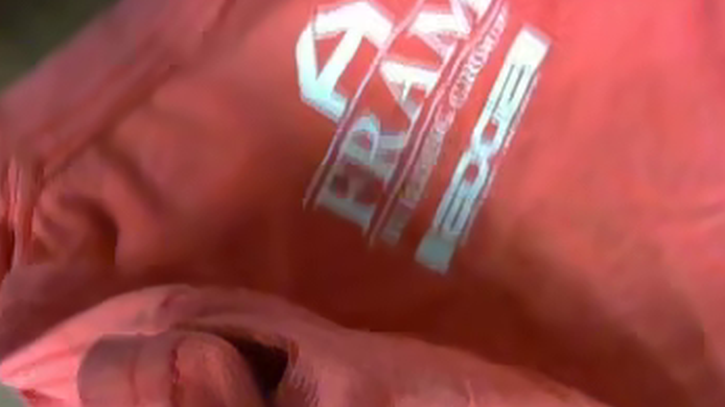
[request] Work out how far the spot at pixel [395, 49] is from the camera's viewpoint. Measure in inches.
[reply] Depth: 9.7 in.
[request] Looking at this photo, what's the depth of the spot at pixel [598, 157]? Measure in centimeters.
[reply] Roughly 29.3 cm.
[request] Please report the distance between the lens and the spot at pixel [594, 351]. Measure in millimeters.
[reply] 305 mm from the camera.
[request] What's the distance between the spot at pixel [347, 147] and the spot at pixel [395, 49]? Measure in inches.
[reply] ~1.5 in
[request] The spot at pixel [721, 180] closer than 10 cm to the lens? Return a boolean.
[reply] False
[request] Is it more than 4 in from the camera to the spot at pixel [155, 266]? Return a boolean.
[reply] True
